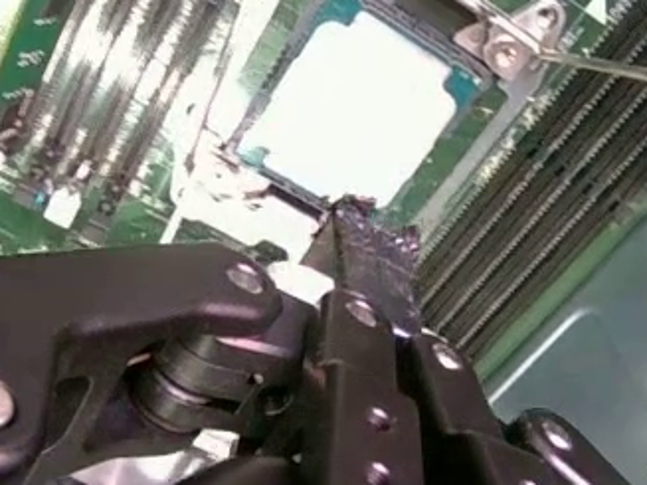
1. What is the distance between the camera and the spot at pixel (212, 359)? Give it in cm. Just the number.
10.5
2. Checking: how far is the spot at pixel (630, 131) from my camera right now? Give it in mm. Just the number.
223
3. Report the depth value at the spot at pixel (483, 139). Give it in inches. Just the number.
8.8
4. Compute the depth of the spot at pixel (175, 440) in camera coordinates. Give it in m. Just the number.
0.108
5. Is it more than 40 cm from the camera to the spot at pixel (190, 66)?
nope
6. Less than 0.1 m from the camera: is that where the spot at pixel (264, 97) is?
nope
